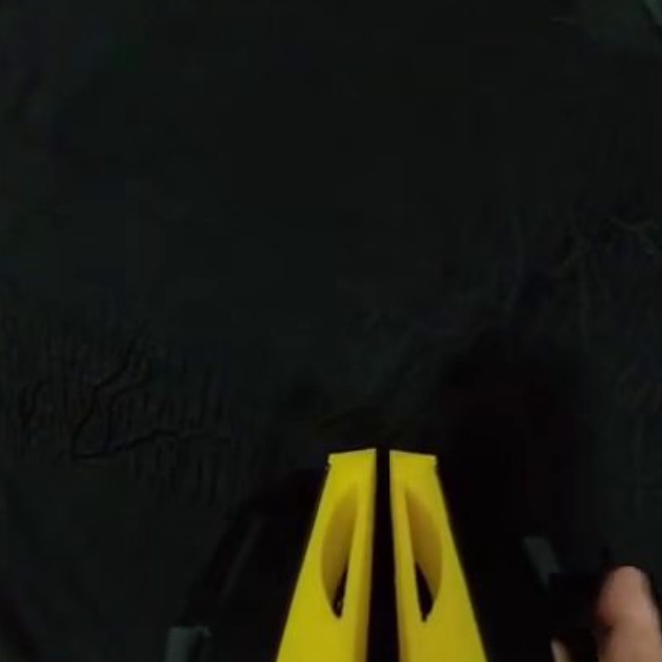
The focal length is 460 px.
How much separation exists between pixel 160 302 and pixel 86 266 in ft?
0.193

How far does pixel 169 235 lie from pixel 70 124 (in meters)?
0.114

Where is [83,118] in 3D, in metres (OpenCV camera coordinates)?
(-0.150, -0.139, 0.261)

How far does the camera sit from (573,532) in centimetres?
19.9

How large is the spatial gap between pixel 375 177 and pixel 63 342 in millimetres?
203

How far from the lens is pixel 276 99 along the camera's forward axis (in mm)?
232

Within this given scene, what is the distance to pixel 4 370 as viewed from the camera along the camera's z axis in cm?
28.2

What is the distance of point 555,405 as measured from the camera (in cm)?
20.2

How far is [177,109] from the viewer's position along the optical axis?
245 millimetres

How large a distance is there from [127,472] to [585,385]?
0.852ft

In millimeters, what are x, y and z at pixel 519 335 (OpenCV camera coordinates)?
(87, -1, 207)

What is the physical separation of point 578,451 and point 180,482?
0.217 metres

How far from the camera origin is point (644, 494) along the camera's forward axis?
7.48 inches

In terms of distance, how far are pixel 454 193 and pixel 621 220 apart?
0.080 m

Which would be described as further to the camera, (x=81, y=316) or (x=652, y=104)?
(x=81, y=316)

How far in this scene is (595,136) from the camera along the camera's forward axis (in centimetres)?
19.8

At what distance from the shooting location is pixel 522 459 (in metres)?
0.206

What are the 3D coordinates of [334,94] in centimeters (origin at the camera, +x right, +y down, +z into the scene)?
(-0.1, -11.9, 22.6)

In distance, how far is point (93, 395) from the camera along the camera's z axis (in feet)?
0.862
